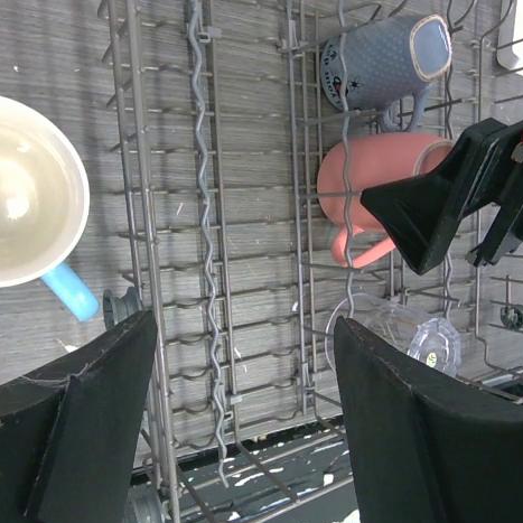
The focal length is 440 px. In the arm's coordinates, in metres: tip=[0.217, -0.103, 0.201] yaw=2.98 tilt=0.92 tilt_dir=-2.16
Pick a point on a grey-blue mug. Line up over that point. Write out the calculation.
Grey-blue mug: pixel (395, 55)
Going straight down, the gripper lands at: (118, 274)
Offset right in the image ≈ 0.178 m
Offset up in the image ≈ 0.161 m
Image right, in the arm's axes = (cos(yaw), sin(yaw)) = (cos(2.98), sin(2.98)) = (-0.987, 0.161)
Image up, in the arm's axes = (-sin(yaw), cos(yaw)) = (-0.161, -0.987)
Move = offset right × image right + offset up × image up = 0.178 × (-0.987, 0.161) + 0.161 × (-0.161, -0.987) = (-0.202, -0.130) m
Target = tip + move = (0.217, -0.103) + (-0.202, -0.130) = (0.015, -0.233) m
Length of the move = √((-0.202)² + (-0.130)²) = 0.240 m
Already lined up (within 0.02 m)? 0.240 ≥ 0.02, so no
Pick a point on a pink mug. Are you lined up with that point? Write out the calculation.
Pink mug: pixel (388, 157)
Going straight down, the gripper lands at: (118, 274)
Offset right in the image ≈ 0.173 m
Offset up in the image ≈ 0.087 m
Image right, in the arm's axes = (cos(yaw), sin(yaw)) = (cos(2.98), sin(2.98)) = (-0.987, 0.161)
Image up, in the arm's axes = (-sin(yaw), cos(yaw)) = (-0.161, -0.987)
Move = offset right × image right + offset up × image up = 0.173 × (-0.987, 0.161) + 0.087 × (-0.161, -0.987) = (-0.185, -0.058) m
Target = tip + move = (0.217, -0.103) + (-0.185, -0.058) = (0.032, -0.161) m
Length of the move = √((-0.185)² + (-0.058)²) = 0.194 m
Lined up (within 0.02 m)? 0.194 ≥ 0.02, so no
